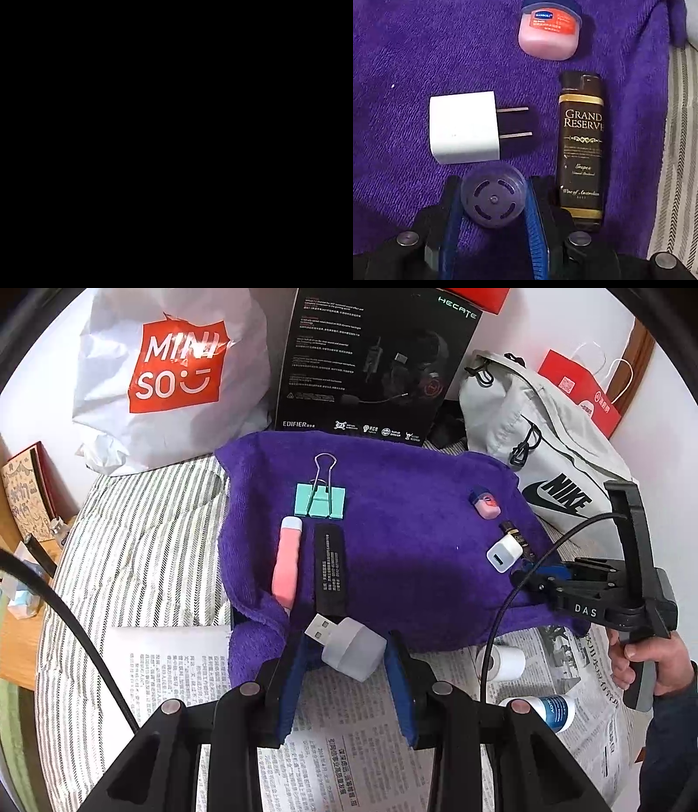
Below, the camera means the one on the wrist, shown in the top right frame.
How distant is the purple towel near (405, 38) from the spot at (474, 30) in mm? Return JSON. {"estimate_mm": 44}
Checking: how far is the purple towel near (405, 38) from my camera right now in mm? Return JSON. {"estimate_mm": 158}
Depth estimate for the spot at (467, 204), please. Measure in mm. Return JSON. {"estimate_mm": 116}
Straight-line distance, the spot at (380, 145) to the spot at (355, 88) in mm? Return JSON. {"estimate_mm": 42}
